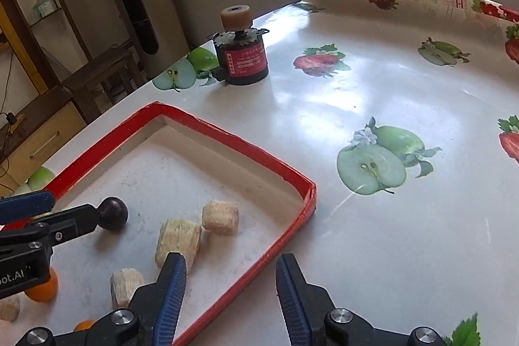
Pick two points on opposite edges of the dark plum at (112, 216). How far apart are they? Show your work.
True size ≈ 2.8 cm
Edge pixels: (112, 196), (112, 231)
Size in the image = 231 - 196 = 35 px
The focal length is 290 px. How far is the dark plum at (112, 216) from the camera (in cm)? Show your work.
Depth = focal length * true size / size in the image = 290 * 2.8 / 35 = 23.2 cm
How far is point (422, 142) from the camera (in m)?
0.224
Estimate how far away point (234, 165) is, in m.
0.252
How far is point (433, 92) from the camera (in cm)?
26.2
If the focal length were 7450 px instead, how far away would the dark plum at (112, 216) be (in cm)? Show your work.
Depth = focal length * true size / size in the image = 7450 * 2.8 / 35 = 596.0 cm
